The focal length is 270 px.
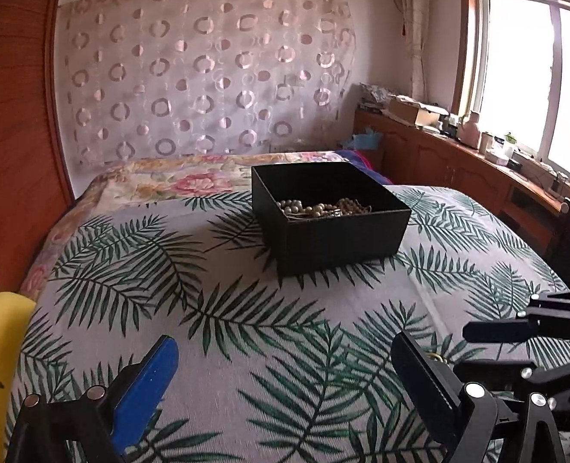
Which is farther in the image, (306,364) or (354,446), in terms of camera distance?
(306,364)

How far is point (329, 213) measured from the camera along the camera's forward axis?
27.2 centimetres

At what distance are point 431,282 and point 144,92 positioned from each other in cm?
208.1

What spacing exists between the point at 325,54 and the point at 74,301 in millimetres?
2242

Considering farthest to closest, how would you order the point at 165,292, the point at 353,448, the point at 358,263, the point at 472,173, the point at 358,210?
the point at 472,173 > the point at 358,210 > the point at 358,263 > the point at 165,292 > the point at 353,448

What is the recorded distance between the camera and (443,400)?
5.8 centimetres

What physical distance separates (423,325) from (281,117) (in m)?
2.076

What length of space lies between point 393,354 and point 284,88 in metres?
2.134

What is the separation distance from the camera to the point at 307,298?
21.0 cm

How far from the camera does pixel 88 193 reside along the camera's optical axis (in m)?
0.952

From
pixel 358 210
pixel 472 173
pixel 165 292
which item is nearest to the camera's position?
pixel 165 292

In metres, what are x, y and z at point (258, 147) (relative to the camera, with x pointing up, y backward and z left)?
(0.691, -2.092, 0.211)

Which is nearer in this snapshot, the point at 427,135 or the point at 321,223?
the point at 321,223

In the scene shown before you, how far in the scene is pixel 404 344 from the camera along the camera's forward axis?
9.2cm

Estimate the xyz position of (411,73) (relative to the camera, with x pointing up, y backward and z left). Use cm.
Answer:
(133.0, -171.4, -101.7)

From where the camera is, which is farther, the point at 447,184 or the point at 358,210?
the point at 447,184

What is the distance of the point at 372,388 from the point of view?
143mm

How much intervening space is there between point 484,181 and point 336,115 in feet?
4.471

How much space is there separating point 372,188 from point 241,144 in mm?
1919

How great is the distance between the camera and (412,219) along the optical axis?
0.339m

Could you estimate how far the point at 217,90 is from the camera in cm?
174.4

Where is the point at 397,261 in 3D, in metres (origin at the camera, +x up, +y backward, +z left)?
(-0.029, -0.256, -0.117)

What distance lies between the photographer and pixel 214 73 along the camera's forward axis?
65.50 inches
